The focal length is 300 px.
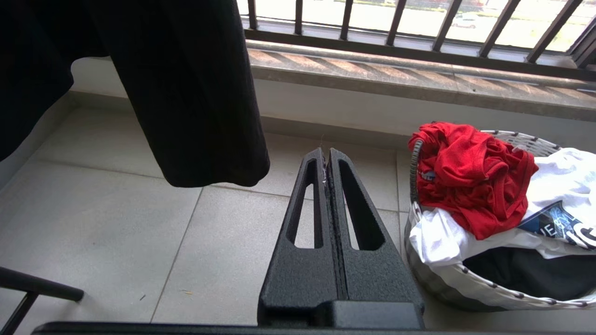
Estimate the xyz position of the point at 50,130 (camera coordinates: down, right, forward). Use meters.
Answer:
(-0.139, -0.844, 1.018)

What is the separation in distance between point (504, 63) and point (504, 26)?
0.334ft

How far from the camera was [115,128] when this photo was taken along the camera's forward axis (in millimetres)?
1040

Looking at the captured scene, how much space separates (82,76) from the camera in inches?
38.64

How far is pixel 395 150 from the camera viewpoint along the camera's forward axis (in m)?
1.04

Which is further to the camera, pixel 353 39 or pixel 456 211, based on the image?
pixel 353 39

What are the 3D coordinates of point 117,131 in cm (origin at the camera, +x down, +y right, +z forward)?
(-13.8, -62.4, 103.3)

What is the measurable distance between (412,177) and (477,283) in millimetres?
198

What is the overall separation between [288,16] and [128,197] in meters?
0.70

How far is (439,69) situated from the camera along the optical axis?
84.3 cm

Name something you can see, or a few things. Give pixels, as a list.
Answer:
- hanging black T-shirt [186,83]

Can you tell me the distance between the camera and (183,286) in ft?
2.50

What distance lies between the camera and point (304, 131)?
1.03 m

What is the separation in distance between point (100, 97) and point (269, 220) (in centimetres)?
74.5

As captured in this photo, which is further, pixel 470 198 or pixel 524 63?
pixel 524 63

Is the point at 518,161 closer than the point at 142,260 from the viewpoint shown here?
Yes

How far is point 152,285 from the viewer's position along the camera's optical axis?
758 millimetres

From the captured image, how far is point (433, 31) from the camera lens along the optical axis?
0.83 m
